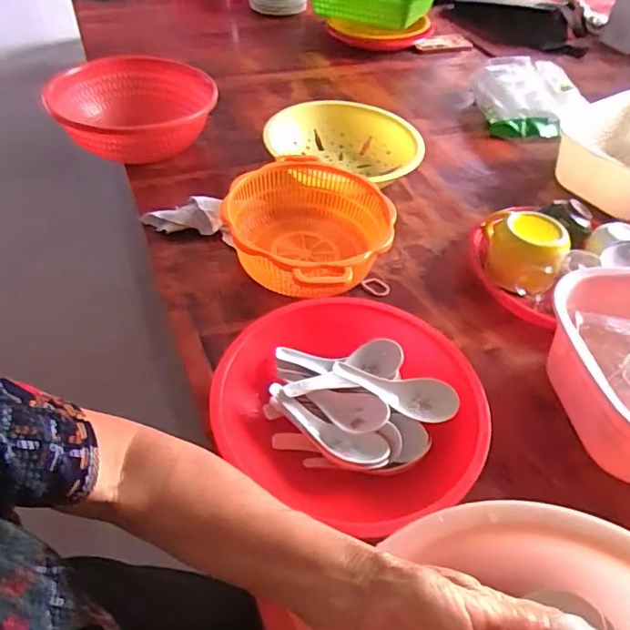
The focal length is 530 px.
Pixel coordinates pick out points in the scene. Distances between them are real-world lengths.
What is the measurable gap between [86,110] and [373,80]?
0.633 m

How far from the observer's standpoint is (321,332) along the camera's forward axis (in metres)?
0.554

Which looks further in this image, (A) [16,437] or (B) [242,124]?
(B) [242,124]

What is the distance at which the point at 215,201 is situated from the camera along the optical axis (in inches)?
30.04

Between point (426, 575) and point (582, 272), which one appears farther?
point (582, 272)

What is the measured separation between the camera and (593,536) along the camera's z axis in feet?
1.250

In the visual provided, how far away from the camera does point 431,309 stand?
0.687 metres

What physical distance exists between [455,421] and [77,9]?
56.68 inches

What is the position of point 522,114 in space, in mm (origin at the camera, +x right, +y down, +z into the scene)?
(402, -390, 1023)

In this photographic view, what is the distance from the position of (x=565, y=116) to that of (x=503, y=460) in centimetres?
77.4

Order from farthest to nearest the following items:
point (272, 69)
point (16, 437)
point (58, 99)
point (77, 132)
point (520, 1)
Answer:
point (520, 1) > point (272, 69) > point (58, 99) > point (77, 132) > point (16, 437)

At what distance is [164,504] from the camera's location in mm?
338

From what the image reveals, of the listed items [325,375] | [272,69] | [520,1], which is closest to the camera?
[325,375]

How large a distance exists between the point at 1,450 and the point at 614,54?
5.164 ft

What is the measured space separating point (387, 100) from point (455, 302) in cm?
60.2

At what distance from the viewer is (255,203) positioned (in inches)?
30.11

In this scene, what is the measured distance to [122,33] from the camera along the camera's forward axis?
132.0 cm

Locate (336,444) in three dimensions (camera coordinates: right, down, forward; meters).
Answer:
(0.021, 0.127, 0.515)

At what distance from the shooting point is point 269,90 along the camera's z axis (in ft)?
3.588

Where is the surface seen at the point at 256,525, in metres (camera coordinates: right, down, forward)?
(-0.038, 0.135, 0.337)

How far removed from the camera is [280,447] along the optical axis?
52.1cm

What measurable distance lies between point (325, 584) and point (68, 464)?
17.1 centimetres
